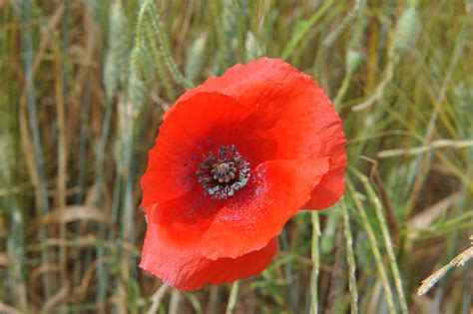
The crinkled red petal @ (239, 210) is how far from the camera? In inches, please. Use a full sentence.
The camera sees the crinkled red petal @ (239, 210) at a depth of 11.3 in.

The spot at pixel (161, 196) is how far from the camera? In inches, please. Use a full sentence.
The camera sees the spot at pixel (161, 196) at a depth of 10.9 in.

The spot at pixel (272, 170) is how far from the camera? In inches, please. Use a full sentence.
The camera sees the spot at pixel (272, 170) at a depth of 11.3 in.

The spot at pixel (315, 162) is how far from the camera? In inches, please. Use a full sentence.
The camera sees the spot at pixel (315, 162) at a depth of 10.6 in.

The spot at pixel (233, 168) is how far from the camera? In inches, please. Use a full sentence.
The camera sees the spot at pixel (233, 168) at a depth of 11.8 in.

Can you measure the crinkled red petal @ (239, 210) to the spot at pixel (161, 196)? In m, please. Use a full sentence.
The estimated distance from the spot at pixel (161, 196) to the crinkled red petal @ (239, 210) is 0.025 m.

